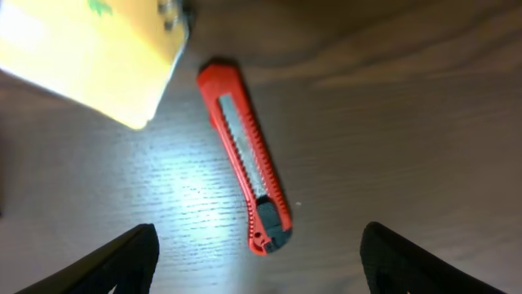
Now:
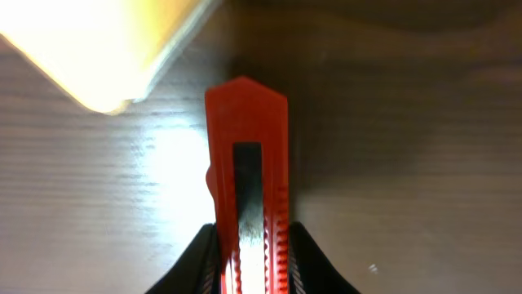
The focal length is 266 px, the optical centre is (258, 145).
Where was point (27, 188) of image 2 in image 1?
[80, 184]
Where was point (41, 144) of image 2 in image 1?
[87, 156]
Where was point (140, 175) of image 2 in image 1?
[147, 165]
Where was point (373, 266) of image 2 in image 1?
[298, 202]
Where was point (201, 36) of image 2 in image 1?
[170, 84]
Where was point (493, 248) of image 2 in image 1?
[365, 178]
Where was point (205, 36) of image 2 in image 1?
[172, 83]
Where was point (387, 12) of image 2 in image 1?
[263, 58]
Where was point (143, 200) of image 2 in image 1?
[150, 180]
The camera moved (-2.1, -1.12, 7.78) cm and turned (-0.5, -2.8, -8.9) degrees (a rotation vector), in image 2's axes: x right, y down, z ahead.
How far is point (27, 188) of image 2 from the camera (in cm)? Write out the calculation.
Match in image 1: (80, 184)
Lens distortion: small
With the camera's turn undone = (80, 184) rotated by (0.5, 2.8, 8.9) degrees = (95, 154)
Shift in x = 95 - 27 = 68 px
Pixels from centre = 95 - 258 = -163 px
Depth = (focal length × move right - pixels from centre × move ahead) / shift = (266 × (-2.1) - (-163) × 7.78) / 68 = (-558.6 - (-1268.14)) / 68 = 709.54 / 68 = 10.4 cm
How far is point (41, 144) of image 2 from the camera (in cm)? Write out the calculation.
Match in image 1: (87, 156)
Lens distortion: small
With the camera's turn undone = (87, 156) rotated by (0.5, 2.8, 8.9) degrees = (105, 129)
Shift in x = 105 - 41 = 64 px
Pixels from centre = 105 - 258 = -153 px
Depth = (focal length × move right - pixels from centre × move ahead) / shift = (266 × (-2.1) - (-153) × 7.78) / 64 = (-558.6 - (-1190.34)) / 64 = 631.74 / 64 = 9.9 cm
